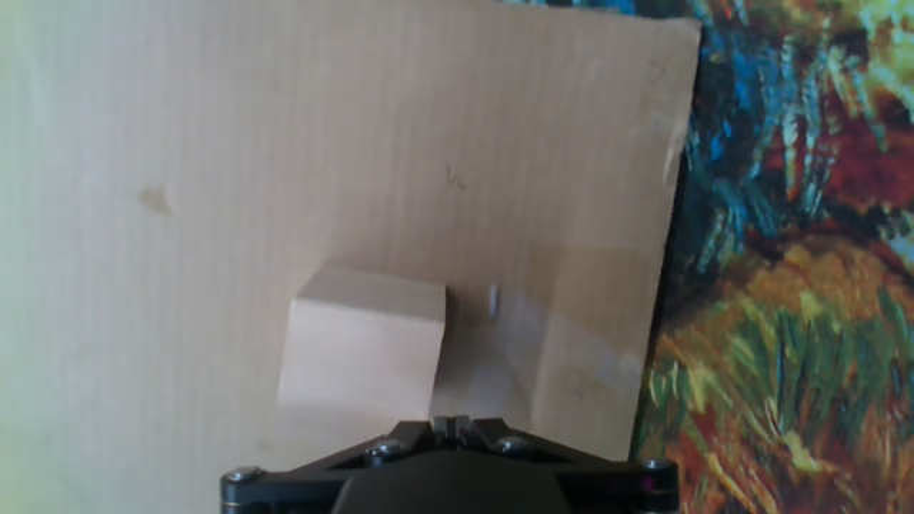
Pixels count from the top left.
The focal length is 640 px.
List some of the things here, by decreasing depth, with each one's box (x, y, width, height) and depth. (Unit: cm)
1. brown cardboard sheet: [0, 0, 700, 513], 29.4 cm
2. beige cardboard box: [274, 267, 172, 187], 25.3 cm

